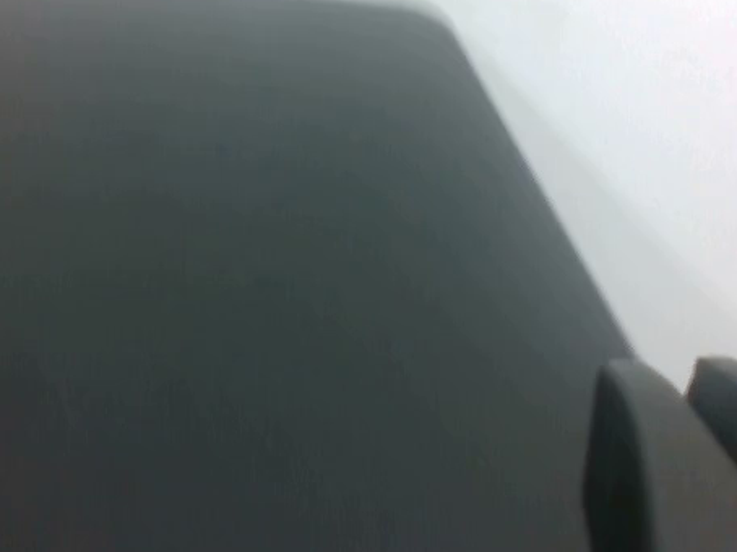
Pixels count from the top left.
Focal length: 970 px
**Question:** Would the spot at pixel (174,119) be farther from the viewpoint than the spot at pixel (547,526)? Format: JSON
**Answer:** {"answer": true}

**Question:** Could you estimate how far the spot at pixel (260,497) is from the camera in millimetres? Format: JSON
**Answer:** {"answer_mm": 302}

**Question:** Assess if the spot at pixel (133,137) is at a larger distance from the camera than the spot at pixel (49,398). Format: JSON
**Answer:** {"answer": true}

